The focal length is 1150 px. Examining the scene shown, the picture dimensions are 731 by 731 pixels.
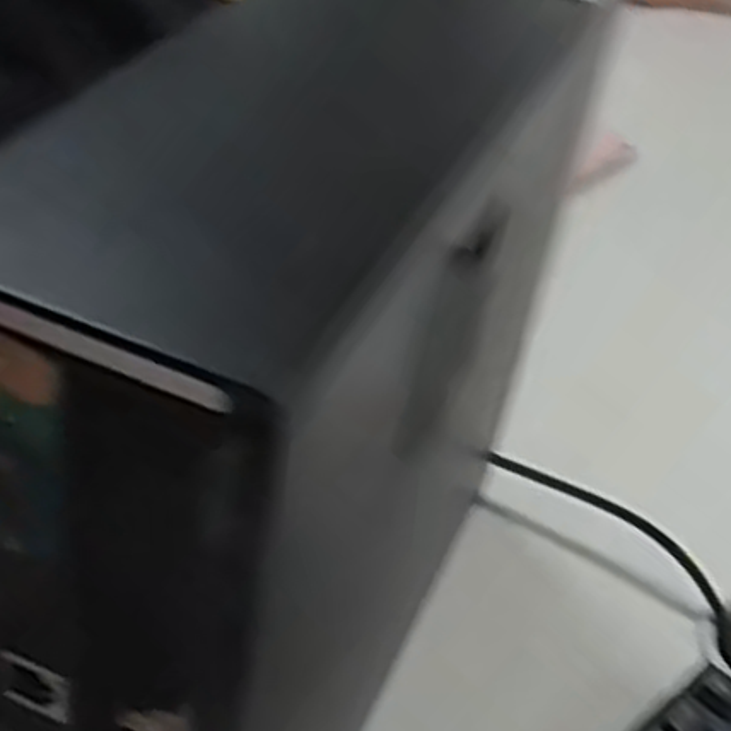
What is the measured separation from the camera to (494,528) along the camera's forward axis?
59.7cm

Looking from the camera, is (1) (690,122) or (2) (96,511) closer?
(2) (96,511)

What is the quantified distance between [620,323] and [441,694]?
432mm

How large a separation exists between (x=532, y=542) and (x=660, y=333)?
32.6 cm

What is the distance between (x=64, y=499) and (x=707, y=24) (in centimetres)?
100.9

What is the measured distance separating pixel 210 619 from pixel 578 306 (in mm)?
646

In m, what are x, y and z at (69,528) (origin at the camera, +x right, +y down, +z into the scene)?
(-0.064, 0.035, 0.245)

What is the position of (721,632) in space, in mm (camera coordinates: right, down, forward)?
(169, 128, 558)

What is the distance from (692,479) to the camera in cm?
85.1

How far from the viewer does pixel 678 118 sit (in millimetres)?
958

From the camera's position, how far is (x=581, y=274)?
0.85 m

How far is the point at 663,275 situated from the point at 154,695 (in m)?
0.68

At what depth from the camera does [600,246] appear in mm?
863

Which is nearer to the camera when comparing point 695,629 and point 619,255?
point 695,629

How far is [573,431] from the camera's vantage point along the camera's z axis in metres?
0.85

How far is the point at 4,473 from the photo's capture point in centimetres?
23.7

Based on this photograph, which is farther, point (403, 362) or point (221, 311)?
point (403, 362)

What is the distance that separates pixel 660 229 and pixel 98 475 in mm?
723

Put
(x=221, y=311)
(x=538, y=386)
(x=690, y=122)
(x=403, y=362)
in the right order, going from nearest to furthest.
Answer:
(x=221, y=311) → (x=403, y=362) → (x=538, y=386) → (x=690, y=122)

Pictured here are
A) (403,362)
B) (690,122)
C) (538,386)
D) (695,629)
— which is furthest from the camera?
(690,122)

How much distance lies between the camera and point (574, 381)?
33.52 inches

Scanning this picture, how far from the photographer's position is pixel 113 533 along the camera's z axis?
0.24 metres

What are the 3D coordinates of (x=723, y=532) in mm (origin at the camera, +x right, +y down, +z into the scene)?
(256, 120, 840)
